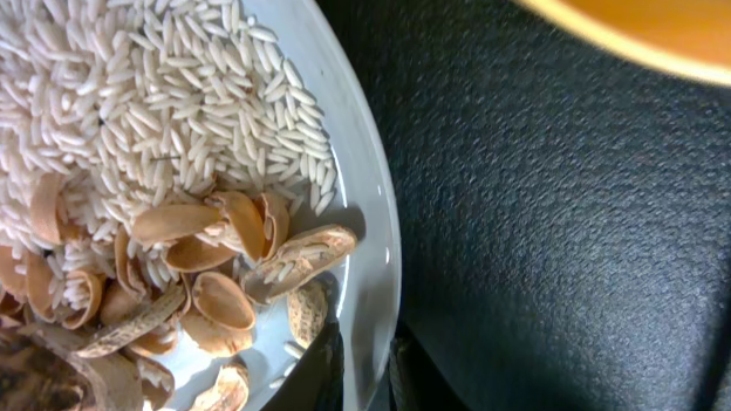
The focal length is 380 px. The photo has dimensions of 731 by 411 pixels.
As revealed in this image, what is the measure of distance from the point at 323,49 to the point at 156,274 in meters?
0.066

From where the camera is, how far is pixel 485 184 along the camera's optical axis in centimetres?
9.4

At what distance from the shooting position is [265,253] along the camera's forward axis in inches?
3.52

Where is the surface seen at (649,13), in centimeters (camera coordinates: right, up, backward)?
(5.9, 4.0, -7.8)

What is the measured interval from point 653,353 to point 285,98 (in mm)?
119

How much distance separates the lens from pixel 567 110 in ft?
0.285

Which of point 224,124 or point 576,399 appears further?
point 576,399

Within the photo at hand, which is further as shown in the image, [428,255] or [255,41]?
[428,255]

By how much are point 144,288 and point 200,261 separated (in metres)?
0.016

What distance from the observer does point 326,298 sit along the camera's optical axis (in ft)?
0.329

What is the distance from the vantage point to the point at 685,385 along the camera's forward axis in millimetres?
106

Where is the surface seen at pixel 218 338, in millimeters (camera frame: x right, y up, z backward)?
(-39, -36, -101)

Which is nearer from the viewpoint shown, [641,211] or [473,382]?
[641,211]

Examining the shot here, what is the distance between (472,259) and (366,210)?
32 mm

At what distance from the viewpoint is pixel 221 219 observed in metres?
0.086

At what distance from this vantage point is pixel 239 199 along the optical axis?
0.086m

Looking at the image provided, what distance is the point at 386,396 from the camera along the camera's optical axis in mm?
112

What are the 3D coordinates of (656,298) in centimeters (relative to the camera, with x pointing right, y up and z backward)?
(7.7, -2.4, -9.9)

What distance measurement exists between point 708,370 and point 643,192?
5.9 centimetres

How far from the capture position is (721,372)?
0.105 meters
